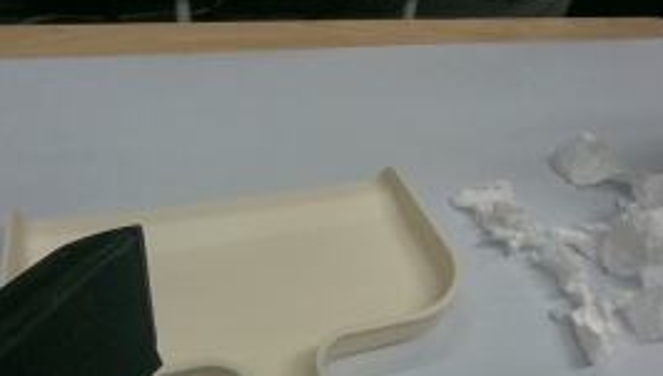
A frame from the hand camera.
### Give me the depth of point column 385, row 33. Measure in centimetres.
Somewhere near 51.4 centimetres.

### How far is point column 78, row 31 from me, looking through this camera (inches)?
It's 17.4 inches away.

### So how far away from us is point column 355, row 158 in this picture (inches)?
12.3 inches from the camera.

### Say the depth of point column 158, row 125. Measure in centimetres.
It's 31.6 centimetres away.

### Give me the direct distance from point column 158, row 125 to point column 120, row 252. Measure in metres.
I'd say 0.249 metres.

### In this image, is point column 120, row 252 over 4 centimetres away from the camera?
yes

